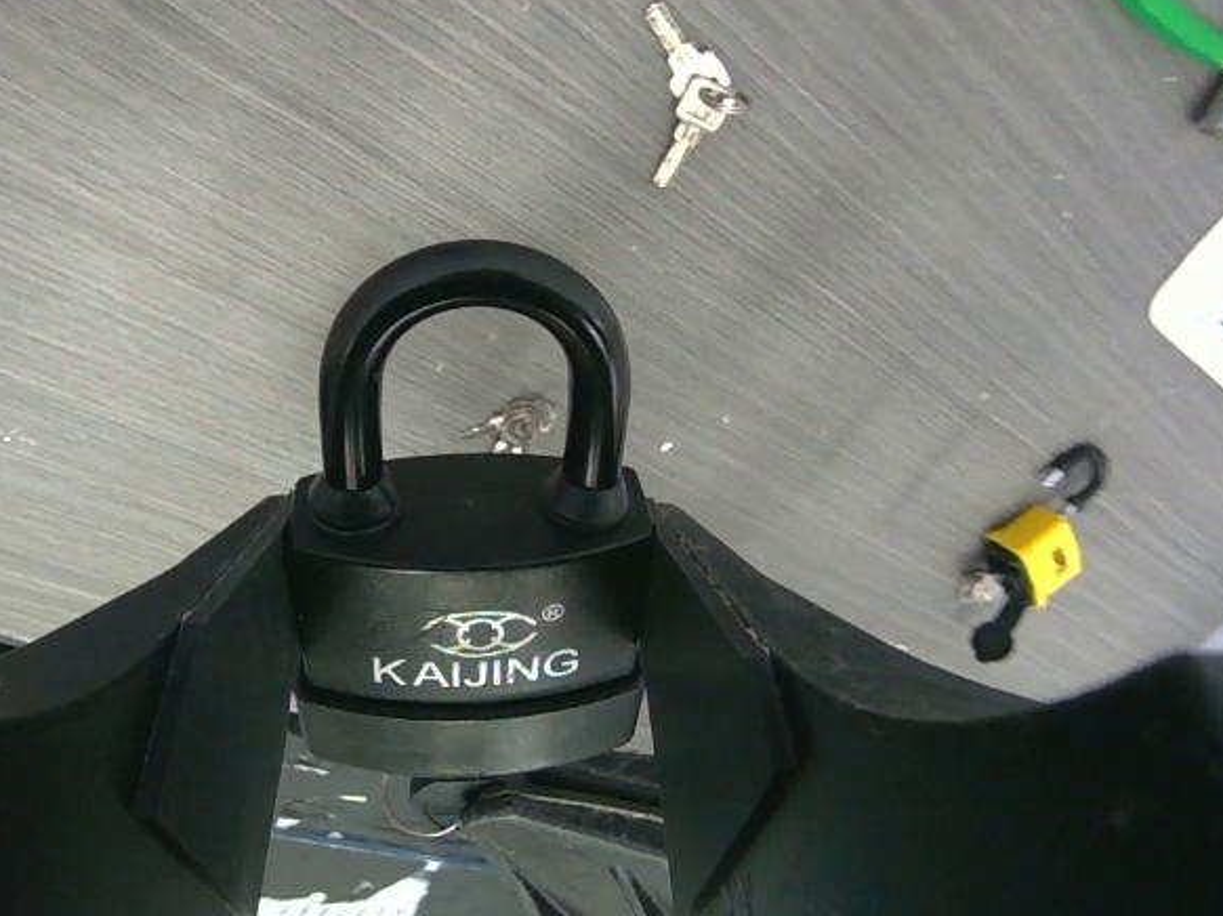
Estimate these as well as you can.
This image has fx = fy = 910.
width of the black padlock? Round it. 5 centimetres, roughly.
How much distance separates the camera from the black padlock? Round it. The black padlock sits about 12 centimetres away.
